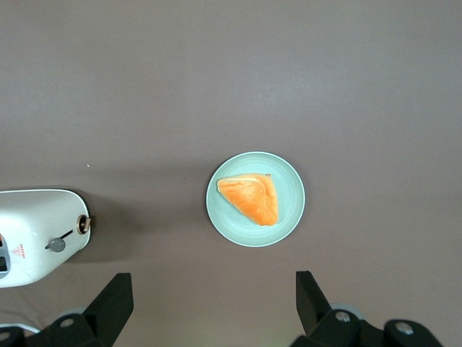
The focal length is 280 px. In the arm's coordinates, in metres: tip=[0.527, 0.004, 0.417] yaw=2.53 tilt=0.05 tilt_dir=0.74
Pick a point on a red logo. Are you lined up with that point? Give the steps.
Red logo: pixel (18, 251)
Where the gripper would land: (232, 164)
Error right in the picture ≈ -0.336 m
Error up in the picture ≈ -0.108 m
Picture right, in the arm's axes = (cos(yaw), sin(yaw)) = (cos(2.53), sin(2.53)) = (-0.819, 0.574)
Picture up, in the arm's axes = (-sin(yaw), cos(yaw)) = (-0.574, -0.819)
Move = error right × picture right + error up × picture up = -0.336 × (-0.819, 0.574) + (-0.108) × (-0.574, -0.819) = (0.337, -0.104) m
Goal = tip + move = (0.527, 0.004) + (0.337, -0.104) = (0.864, -0.100) m
Distance to move = √(0.337² + (-0.104)²) = 0.353 m
Lined up (within 0.02 m)? 0.353 ≥ 0.02, so no
